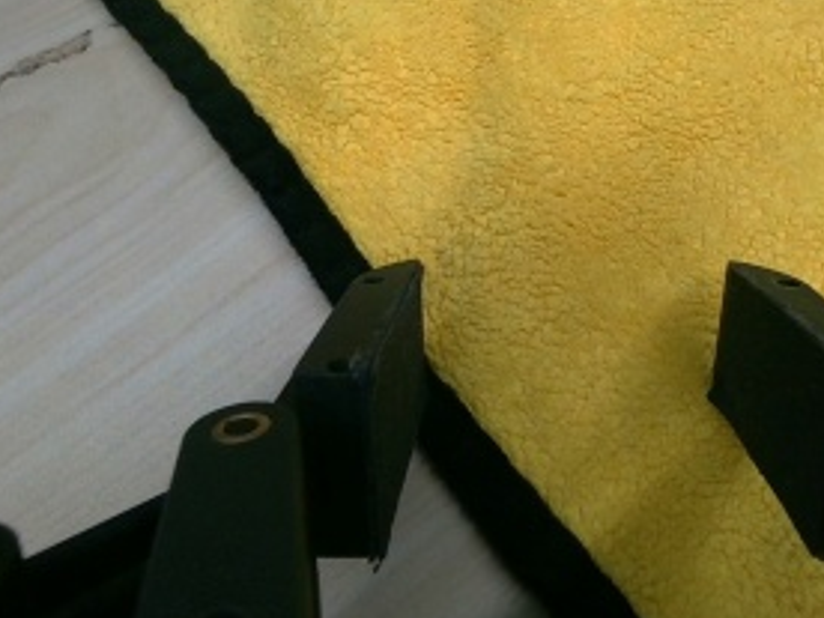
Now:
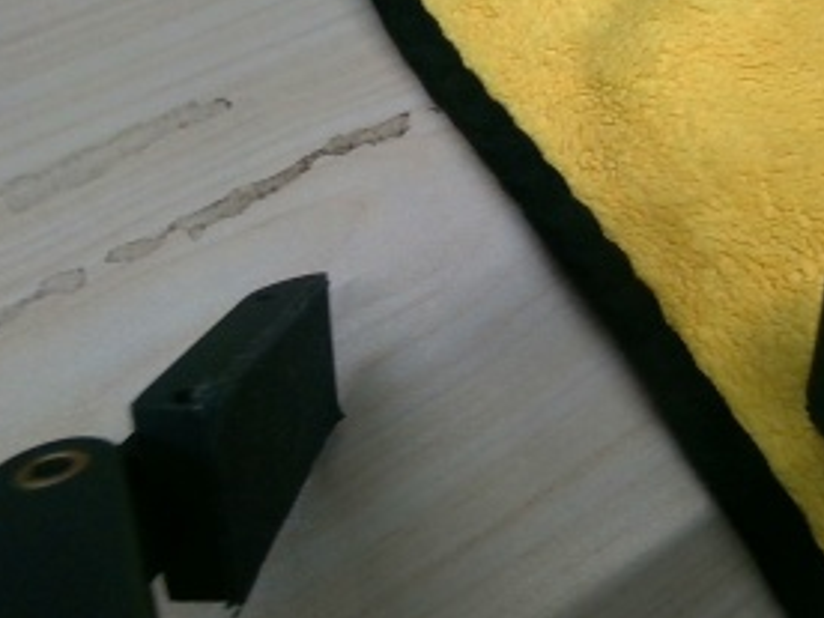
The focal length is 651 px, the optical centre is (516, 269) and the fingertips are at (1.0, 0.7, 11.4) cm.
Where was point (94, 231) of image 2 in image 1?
out of view
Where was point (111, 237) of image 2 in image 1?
out of view
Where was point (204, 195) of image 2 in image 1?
out of view
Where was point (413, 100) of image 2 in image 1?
[95, 19]
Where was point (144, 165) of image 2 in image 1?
out of view
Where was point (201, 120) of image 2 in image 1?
out of view
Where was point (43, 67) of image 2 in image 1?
out of view
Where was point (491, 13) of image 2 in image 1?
out of view
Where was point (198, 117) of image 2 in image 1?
out of view
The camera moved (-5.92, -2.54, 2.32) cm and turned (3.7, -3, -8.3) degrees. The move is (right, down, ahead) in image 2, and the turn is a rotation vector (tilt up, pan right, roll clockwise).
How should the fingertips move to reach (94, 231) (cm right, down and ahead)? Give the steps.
Match in image 1: out of view, so can't triangulate
Depth: about 11.9 cm
Right of the camera = (x - centre x) * depth / focal length = (94 - 516) * 11.9 / 651 = -7.7 cm
Down from the camera = (y - centre y) * depth / focal length = (231 - 269) * 11.9 / 651 = -0.7 cm
Offset = (right, down, depth) - fingertips = (-7.7, -0.7, 11.9) - (1.0, 0.7, 11.4) = (-8.7, -1.4, 0.5) cm
Between the fingers? no
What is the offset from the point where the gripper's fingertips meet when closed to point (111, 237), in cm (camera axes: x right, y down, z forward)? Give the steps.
Match in image 1: out of view, so can't triangulate
Depth: about 11.9 cm
Right of the camera = (x - centre x) * depth / focal length = (111 - 516) * 11.9 / 651 = -7.4 cm
Down from the camera = (y - centre y) * depth / focal length = (237 - 269) * 11.9 / 651 = -0.6 cm
Offset = (right, down, depth) - fingertips = (-7.4, -0.6, 11.9) - (1.0, 0.7, 11.4) = (-8.4, -1.3, 0.5) cm
Between the fingers? no
